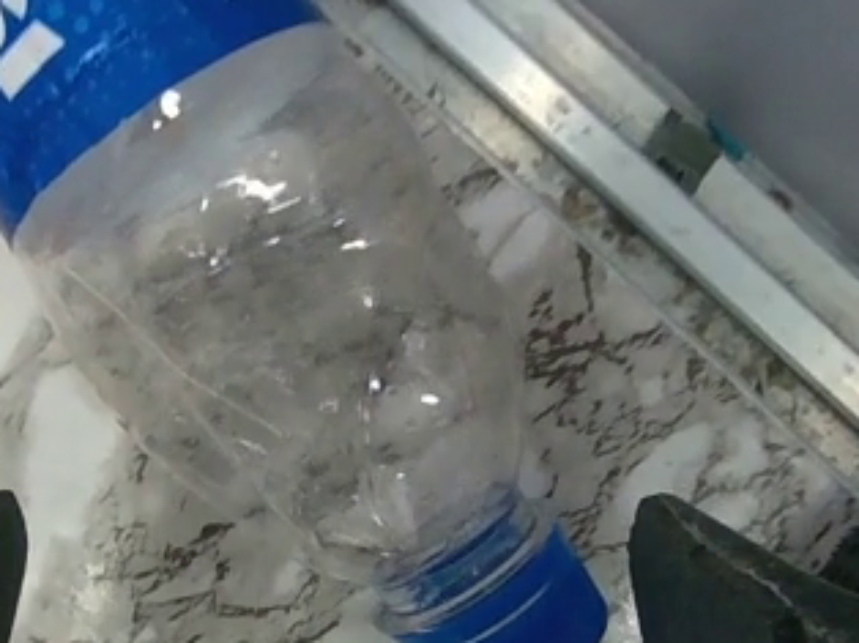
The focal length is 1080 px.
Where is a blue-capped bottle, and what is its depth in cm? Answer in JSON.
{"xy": [255, 266], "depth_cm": 14.5}
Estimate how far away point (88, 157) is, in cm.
13.3
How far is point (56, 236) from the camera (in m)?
0.140
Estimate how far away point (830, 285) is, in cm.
22.8
